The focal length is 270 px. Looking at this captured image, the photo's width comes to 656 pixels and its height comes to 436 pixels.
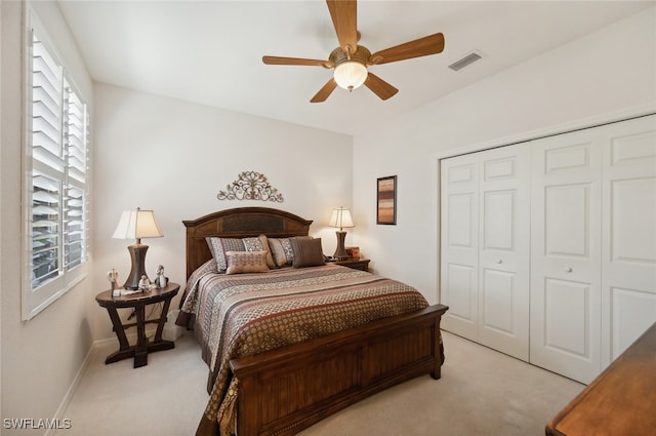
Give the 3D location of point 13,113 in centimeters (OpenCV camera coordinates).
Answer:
(-145, -48, 126)

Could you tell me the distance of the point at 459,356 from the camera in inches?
104

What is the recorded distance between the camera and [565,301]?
2314 mm

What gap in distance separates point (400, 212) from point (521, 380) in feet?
7.09

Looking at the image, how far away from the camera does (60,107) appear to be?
183 cm

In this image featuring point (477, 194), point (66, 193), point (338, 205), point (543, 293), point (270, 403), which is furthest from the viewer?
point (338, 205)

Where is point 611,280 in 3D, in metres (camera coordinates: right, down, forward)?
(2.16, 0.48, 2.07)

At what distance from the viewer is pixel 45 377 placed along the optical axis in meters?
1.56

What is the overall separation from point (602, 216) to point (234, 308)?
2.86 metres

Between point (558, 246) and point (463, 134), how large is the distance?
1.43 metres

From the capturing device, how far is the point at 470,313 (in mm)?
3004

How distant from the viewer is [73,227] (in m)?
2.20

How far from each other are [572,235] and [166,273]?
403 centimetres

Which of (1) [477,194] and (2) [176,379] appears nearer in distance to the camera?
(2) [176,379]

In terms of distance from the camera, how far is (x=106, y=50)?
2.32 meters

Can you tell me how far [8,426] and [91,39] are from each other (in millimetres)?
2597

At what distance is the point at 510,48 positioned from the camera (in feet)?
7.61

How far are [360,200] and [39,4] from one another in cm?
380

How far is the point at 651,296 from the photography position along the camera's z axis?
1.90 meters

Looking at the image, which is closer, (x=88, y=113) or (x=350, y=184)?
(x=88, y=113)

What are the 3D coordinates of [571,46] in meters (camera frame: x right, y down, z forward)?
(2.01, -1.41, 2.24)

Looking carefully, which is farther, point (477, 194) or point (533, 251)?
point (477, 194)

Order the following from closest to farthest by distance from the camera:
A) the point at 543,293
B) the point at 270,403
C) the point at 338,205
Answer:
the point at 270,403 → the point at 543,293 → the point at 338,205
